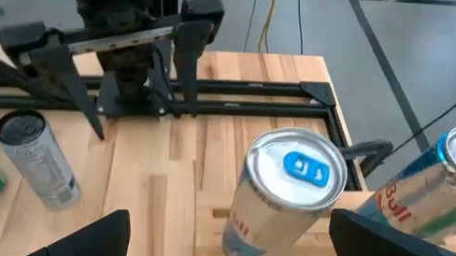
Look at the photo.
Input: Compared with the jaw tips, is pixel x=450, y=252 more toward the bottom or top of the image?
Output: bottom
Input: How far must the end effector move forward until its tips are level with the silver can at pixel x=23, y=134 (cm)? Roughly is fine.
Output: 23 cm
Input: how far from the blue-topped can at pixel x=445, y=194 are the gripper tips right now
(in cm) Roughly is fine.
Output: 15 cm
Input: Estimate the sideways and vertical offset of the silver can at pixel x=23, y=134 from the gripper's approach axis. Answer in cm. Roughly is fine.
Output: 21 cm to the left and 3 cm down
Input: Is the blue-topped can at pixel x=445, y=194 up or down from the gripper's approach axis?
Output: down
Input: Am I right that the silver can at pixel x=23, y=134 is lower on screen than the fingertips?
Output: no
